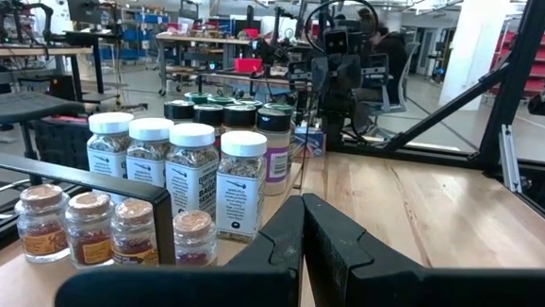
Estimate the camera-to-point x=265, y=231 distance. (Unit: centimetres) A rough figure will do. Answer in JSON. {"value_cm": 7}
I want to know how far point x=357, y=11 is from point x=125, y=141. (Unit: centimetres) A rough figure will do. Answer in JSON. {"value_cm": 49}
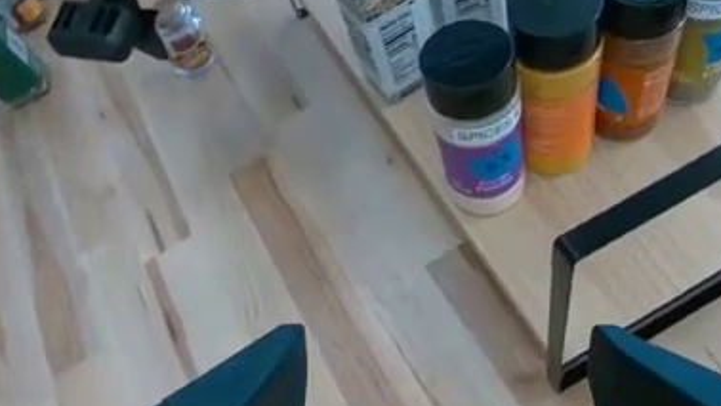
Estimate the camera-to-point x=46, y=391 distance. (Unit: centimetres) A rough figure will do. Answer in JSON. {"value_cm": 44}
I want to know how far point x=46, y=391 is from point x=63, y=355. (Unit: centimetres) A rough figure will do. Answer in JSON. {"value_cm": 3}
